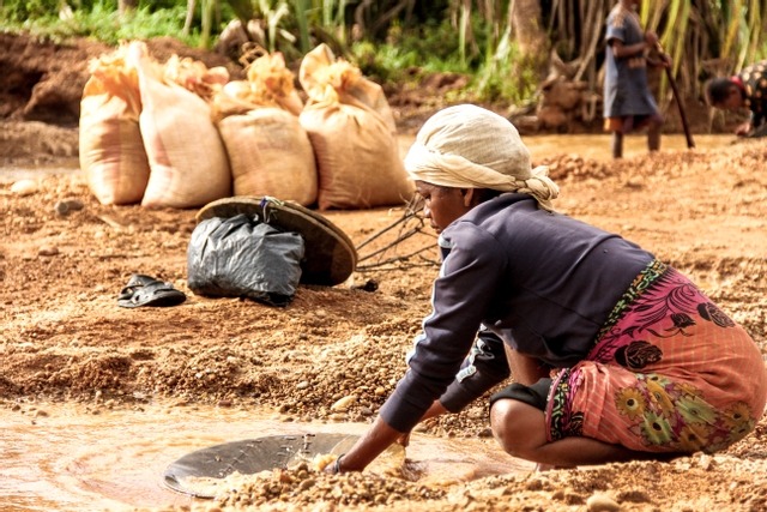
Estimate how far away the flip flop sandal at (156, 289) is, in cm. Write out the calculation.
Opposite edges: (117, 297), (185, 294)
Real size ≈ 26.2 cm
Apparent size = √((185 − 117)² + (297 − 294)²) = 68 px
Focal length ≈ 1980 px
Depth = focal length × real size ÷ apparent size = 1980 × 26.2 ÷ 68 = 762.9 cm
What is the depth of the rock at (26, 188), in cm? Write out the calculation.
Opposite edges: (10, 189), (38, 185)
Real size ≈ 17.5 cm
Apparent size = √((38 − 10)² + (189 − 185)²) = 28 px
Depth = focal length × real size ÷ apparent size = 1980 × 17.5 ÷ 28 = 1237.5 cm
